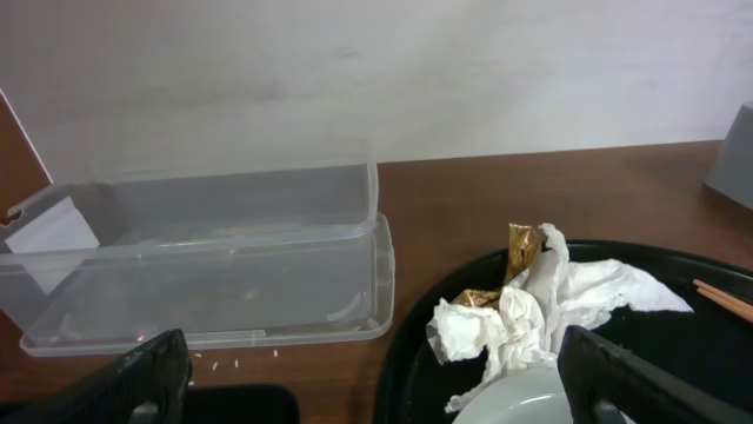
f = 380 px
How far left or right should I steer the arm to line up with the napkins @ (530, 307)? Roughly is fine. Answer: 112 mm to the right
tcp to the napkins @ (530, 307) along the approach axis, how far
Roughly is fine. Answer: about 149 mm
What's the z-distance of the round tray @ (670, 342) from the camera? Roughly is fine. Answer: about 284 mm
Say whether the round tray @ (670, 342) is left of the gripper. Answer: nope
